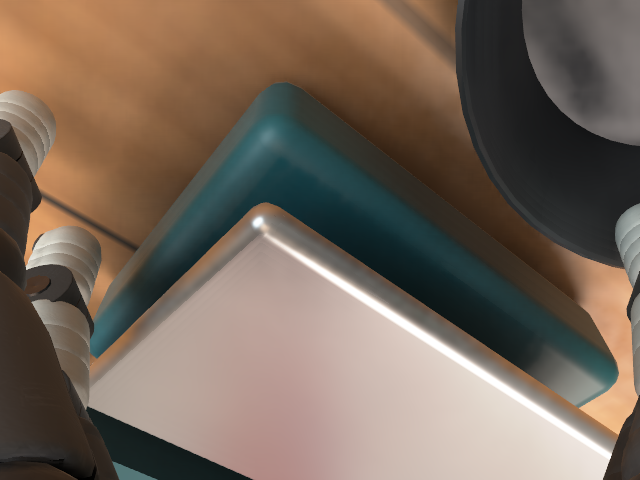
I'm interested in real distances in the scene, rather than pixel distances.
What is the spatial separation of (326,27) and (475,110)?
1.86 inches

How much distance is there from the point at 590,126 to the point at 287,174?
0.089m

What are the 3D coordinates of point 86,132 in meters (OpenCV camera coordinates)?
(-0.067, -0.031, 0.162)

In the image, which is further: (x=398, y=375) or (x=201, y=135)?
(x=201, y=135)

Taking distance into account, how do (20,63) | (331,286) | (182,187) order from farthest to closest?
(182,187) → (20,63) → (331,286)

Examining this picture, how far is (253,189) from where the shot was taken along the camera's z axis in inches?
5.22

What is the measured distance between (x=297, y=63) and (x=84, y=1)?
0.055 m

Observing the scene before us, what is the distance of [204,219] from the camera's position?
13.9cm

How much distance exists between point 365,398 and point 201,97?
91 millimetres

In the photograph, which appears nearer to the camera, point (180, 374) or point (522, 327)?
point (180, 374)

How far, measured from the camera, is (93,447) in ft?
0.311

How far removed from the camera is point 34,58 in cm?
15.0

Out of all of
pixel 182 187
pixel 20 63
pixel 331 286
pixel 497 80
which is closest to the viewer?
pixel 331 286

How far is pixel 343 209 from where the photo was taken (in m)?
0.136

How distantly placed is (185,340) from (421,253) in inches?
2.43

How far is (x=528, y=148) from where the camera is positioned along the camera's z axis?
0.462 ft

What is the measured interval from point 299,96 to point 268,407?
79 mm

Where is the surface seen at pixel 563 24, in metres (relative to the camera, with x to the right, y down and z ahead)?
(0.061, -0.054, 0.142)

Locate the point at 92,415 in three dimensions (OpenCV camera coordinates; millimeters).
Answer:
(-74, 57, 184)

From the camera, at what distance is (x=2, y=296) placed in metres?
0.068

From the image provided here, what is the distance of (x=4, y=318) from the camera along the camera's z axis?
6.4cm

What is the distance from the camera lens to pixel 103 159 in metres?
0.167

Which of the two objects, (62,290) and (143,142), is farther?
(143,142)
